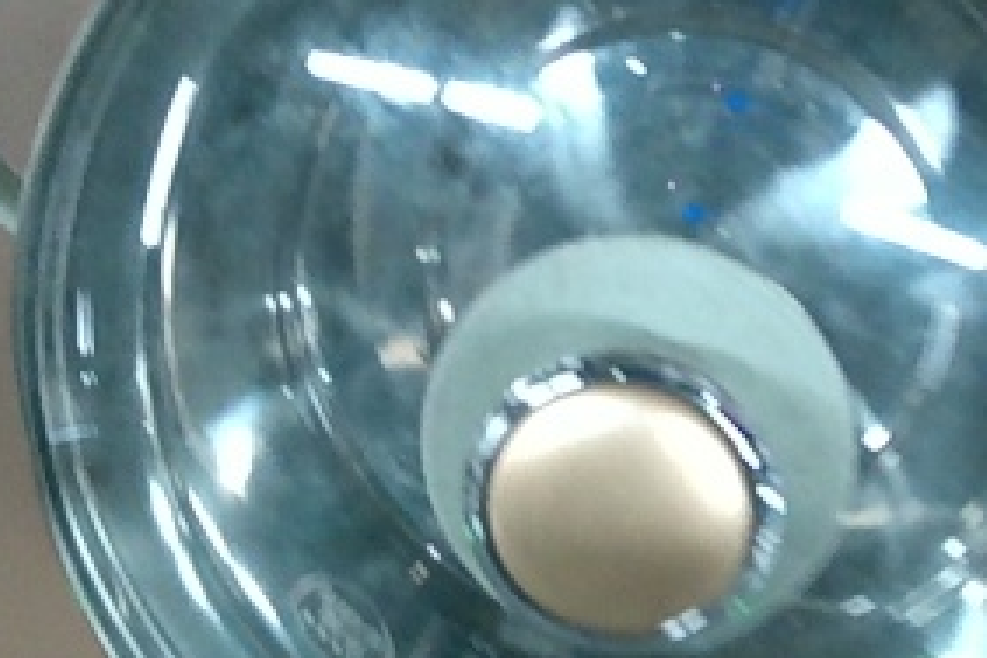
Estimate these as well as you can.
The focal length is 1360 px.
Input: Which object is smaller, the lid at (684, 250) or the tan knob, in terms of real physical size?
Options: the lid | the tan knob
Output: the tan knob
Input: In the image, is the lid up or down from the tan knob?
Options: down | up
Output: up
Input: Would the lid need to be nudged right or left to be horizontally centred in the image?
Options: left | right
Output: left
